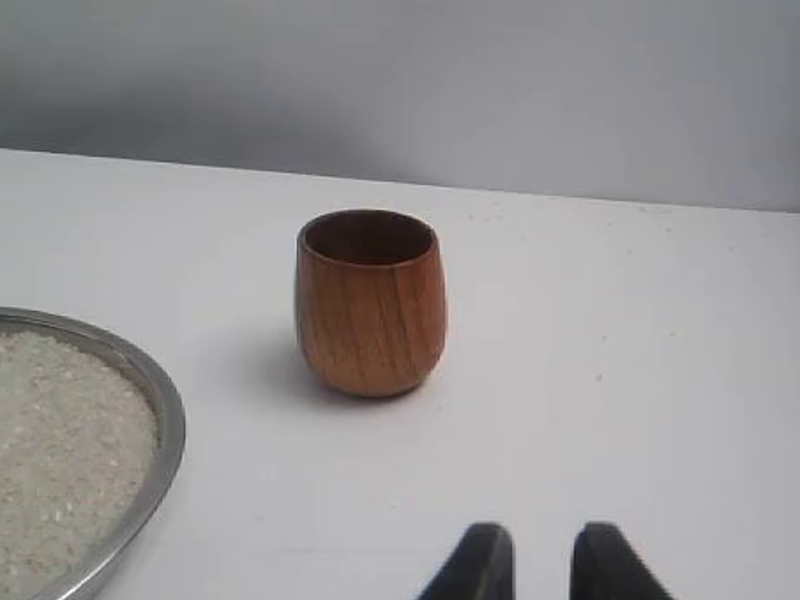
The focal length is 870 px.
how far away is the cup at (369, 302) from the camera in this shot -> around 15.8 inches
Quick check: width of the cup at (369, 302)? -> around 2.9 inches
